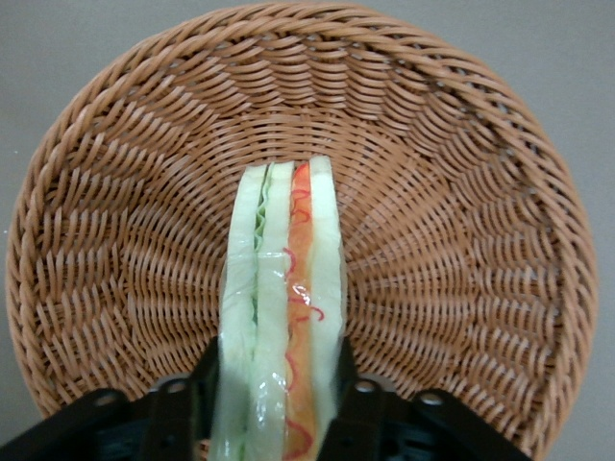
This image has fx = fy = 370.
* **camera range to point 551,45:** 207 millimetres
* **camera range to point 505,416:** 194 millimetres
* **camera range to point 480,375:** 209 millimetres
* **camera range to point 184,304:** 226 millimetres
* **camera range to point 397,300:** 219 millimetres
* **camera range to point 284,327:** 144 millimetres
